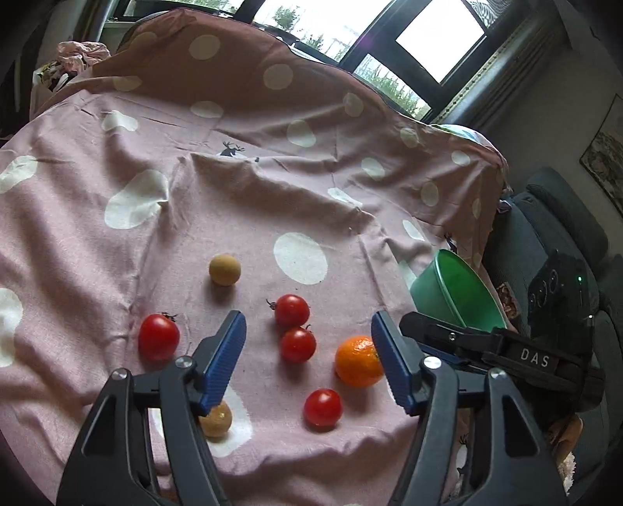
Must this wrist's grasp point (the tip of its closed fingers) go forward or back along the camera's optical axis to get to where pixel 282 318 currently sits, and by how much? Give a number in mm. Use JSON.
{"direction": "forward", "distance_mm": 56}

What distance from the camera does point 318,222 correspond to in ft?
1.01

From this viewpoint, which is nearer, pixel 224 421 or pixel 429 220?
pixel 224 421

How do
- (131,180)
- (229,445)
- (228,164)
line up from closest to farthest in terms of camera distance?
(229,445), (131,180), (228,164)

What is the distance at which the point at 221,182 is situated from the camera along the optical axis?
24.5cm

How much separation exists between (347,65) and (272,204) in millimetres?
1132

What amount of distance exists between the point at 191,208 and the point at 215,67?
15.36 inches

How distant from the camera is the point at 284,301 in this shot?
19.0 centimetres

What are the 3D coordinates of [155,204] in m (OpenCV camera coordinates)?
(-0.127, -0.040, 0.161)

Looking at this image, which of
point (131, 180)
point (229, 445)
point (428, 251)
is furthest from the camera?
point (428, 251)

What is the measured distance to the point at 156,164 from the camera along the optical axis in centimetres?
18.0

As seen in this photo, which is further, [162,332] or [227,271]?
[227,271]

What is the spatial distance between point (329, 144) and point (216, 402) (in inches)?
19.76

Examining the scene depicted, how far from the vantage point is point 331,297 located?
0.25m

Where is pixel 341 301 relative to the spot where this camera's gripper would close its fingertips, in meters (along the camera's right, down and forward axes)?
(0.032, 0.015, 0.124)

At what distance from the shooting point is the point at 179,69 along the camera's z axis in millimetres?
325

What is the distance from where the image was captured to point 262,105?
1.399 ft

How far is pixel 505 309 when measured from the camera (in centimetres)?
56.8

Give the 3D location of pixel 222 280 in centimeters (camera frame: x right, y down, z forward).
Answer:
(-7.2, 2.1, 18.2)

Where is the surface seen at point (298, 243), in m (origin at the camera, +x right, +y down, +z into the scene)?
(-0.017, -0.014, 0.278)

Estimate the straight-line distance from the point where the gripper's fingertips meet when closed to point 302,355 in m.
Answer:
0.06

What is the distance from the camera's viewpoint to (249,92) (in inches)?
16.28

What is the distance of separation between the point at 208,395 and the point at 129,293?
0.09 meters

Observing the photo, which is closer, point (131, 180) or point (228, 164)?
point (131, 180)

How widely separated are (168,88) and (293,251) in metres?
0.43

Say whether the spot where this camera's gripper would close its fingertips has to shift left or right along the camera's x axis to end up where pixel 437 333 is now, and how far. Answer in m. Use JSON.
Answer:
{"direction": "right", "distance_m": 0.082}

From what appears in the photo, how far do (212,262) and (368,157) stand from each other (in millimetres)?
489
